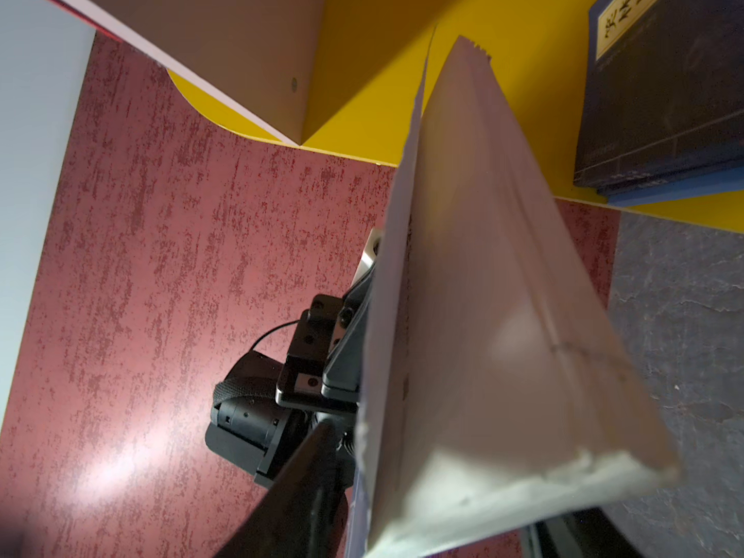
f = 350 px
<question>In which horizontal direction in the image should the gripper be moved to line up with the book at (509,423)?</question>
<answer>right</answer>
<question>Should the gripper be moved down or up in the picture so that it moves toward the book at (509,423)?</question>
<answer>up</answer>
